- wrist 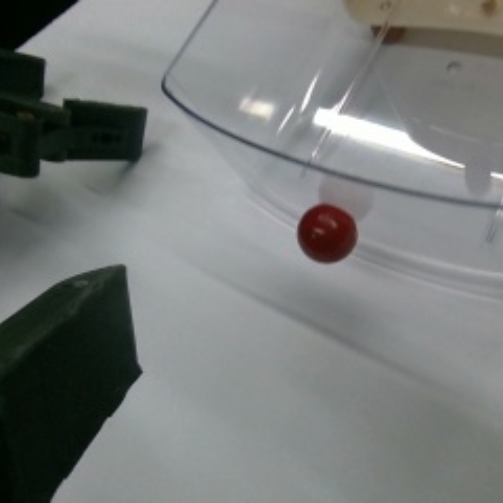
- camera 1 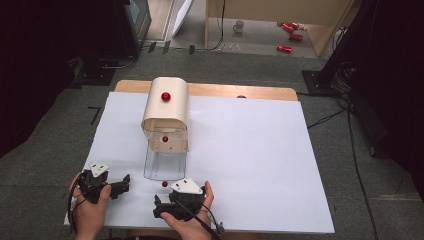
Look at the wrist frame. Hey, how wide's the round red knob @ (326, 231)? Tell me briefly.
The estimated width of the round red knob @ (326, 231) is 1.7 cm.
